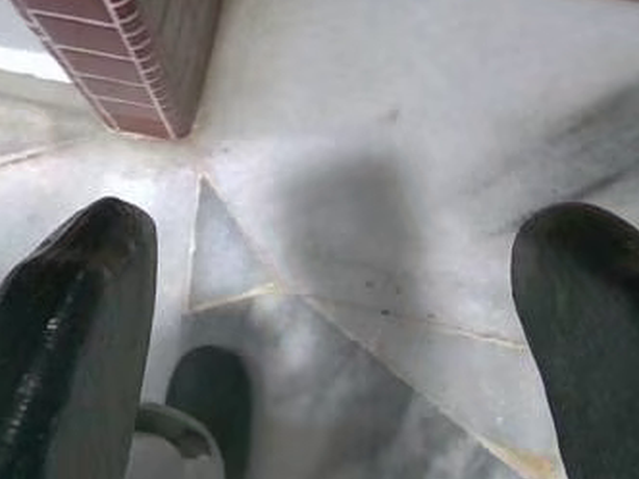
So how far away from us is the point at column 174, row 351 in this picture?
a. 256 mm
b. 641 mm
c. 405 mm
b
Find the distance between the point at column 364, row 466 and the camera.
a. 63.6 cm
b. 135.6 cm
a
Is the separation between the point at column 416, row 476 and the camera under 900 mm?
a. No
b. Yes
b
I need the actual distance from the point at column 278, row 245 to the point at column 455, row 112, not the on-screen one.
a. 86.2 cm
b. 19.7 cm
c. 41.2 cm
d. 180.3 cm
b
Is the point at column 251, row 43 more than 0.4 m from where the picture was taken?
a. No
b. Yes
b
